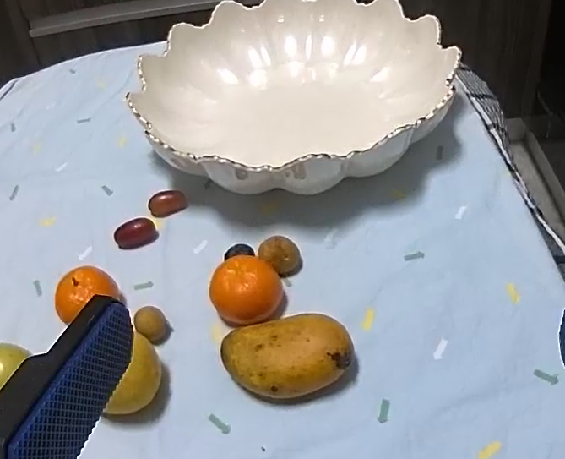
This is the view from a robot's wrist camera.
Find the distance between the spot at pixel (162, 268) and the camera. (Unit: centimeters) 38 cm
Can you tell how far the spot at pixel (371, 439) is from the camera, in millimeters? 274 mm
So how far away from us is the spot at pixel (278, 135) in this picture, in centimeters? 46 cm
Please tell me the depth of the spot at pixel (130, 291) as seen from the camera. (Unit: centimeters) 37 cm
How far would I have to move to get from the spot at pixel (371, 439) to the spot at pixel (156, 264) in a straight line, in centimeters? 20 cm
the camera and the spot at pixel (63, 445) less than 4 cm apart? no
